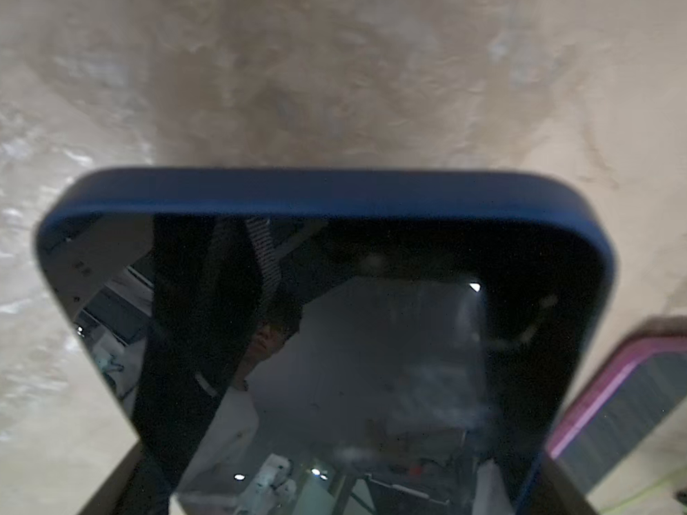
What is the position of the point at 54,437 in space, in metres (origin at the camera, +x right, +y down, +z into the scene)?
(-0.090, 0.051, 0.153)

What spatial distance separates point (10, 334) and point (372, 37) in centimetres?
11.6

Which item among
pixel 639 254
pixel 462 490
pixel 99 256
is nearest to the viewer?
pixel 99 256

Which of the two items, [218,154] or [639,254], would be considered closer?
[218,154]

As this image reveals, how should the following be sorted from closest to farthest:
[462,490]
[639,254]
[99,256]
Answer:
[99,256]
[462,490]
[639,254]

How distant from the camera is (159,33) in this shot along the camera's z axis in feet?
0.295

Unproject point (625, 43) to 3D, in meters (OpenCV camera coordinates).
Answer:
(0.078, -0.055, 0.120)

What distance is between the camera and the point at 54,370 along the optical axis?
0.137 metres

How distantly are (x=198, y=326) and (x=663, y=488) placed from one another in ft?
1.456

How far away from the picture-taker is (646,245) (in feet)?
0.588

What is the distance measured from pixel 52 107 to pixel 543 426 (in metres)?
0.108

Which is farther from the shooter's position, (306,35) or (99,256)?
(306,35)

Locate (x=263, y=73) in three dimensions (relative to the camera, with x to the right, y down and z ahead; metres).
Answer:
(-0.018, -0.039, 0.100)

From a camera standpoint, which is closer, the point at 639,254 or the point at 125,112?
the point at 125,112

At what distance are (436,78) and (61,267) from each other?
88 mm

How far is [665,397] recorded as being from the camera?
0.841ft

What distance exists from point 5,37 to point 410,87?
0.276ft

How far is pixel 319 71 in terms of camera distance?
103 millimetres

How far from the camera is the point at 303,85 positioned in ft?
0.341

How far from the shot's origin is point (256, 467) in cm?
9.4

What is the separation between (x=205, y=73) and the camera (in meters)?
0.097

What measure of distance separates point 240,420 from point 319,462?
0.018m

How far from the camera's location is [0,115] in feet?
0.301
